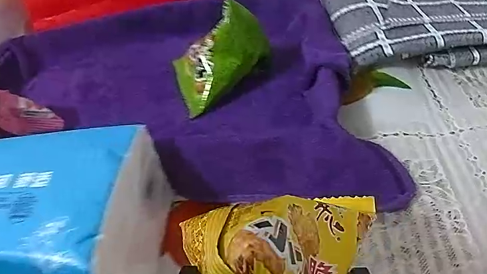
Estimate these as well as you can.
the on-screen vertical direction for getting the green packet at pixel 223,56 to the crinkly yellow bag at pixel 275,263 is down
Pushing the green packet at pixel 223,56 to the crinkly yellow bag at pixel 275,263 moves it, in depth from the camera, closer
